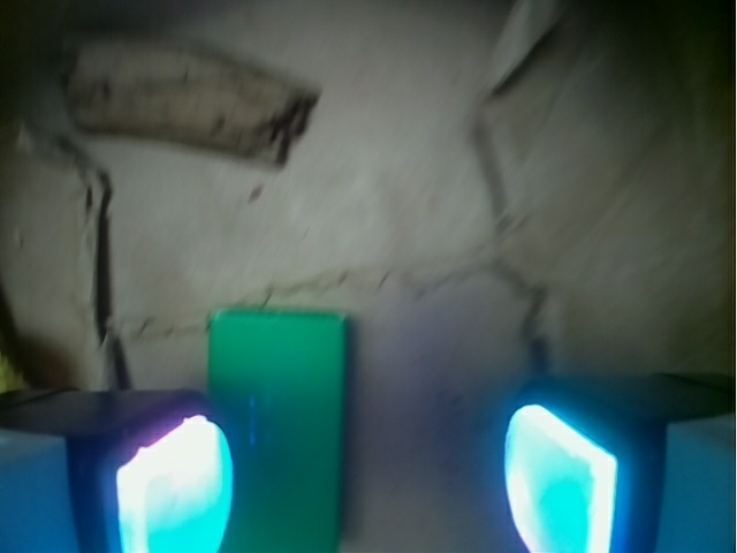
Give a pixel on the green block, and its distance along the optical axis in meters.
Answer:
(279,421), 0.080 meters

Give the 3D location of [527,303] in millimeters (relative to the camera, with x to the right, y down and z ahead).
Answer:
(43, 5, 92)

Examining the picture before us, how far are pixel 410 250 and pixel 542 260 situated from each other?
3.0 cm

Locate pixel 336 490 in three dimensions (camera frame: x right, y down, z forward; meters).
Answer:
(-0.003, 0.045, 0.081)

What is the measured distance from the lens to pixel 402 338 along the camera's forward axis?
9.3cm

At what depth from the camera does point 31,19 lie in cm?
8.9

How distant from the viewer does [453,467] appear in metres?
0.094

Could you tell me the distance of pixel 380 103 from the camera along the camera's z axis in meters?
0.091

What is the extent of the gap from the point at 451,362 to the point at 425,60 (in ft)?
0.241

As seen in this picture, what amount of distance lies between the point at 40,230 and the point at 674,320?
162 mm

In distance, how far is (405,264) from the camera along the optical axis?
3.63 inches

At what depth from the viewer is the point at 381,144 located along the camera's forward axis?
9.1 cm

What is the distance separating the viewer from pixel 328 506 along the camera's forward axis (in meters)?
0.080

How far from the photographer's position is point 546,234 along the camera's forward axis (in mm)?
85

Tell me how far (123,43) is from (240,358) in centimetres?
7.5
